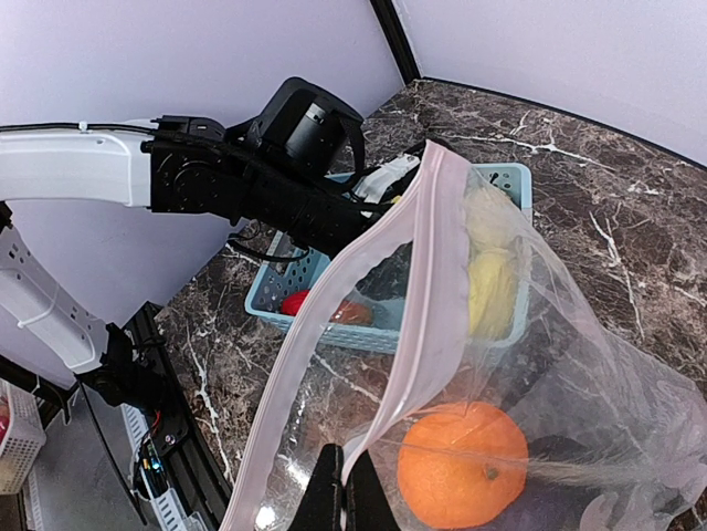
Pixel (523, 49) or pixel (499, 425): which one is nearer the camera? Pixel (499, 425)
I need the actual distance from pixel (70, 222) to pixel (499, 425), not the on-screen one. About 25.5 inches
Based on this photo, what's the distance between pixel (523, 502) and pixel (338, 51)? About 29.3 inches
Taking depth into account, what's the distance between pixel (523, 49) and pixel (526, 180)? About 12.4 inches
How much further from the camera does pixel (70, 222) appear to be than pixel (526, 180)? About 6.2 inches
